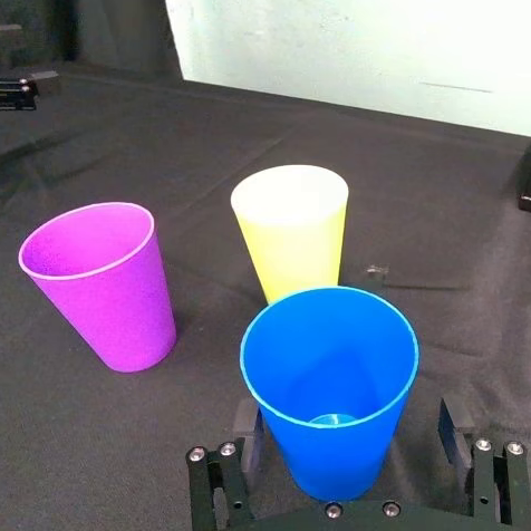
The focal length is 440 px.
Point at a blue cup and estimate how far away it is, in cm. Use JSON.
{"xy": [330, 353], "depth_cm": 18.7}
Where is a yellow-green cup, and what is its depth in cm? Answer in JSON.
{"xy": [290, 206], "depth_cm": 25.9}
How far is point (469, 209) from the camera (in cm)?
36.9
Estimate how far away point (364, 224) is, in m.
0.357
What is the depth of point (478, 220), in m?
0.356
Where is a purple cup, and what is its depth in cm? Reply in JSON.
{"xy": [92, 258], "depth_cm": 25.0}
